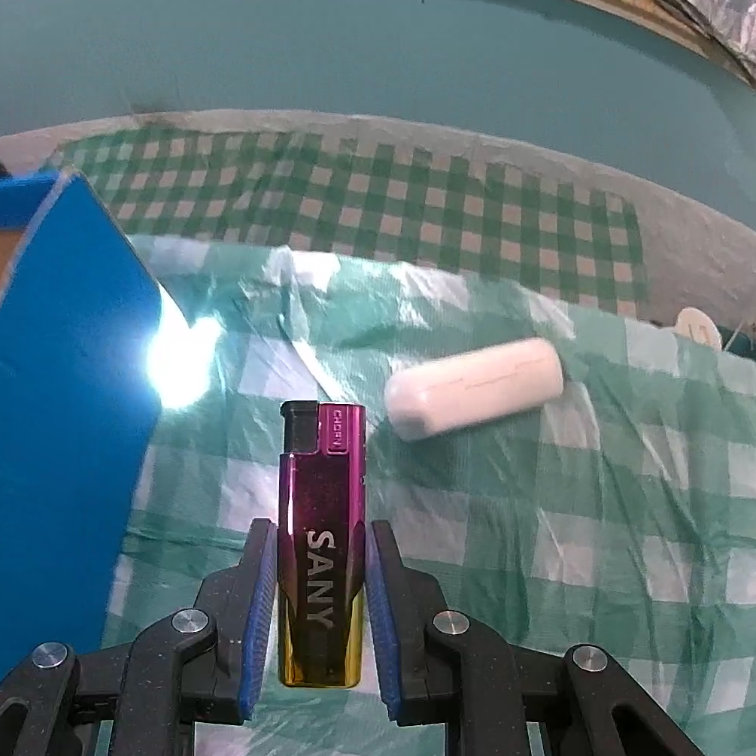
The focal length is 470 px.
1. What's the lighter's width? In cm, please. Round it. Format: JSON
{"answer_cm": 2}
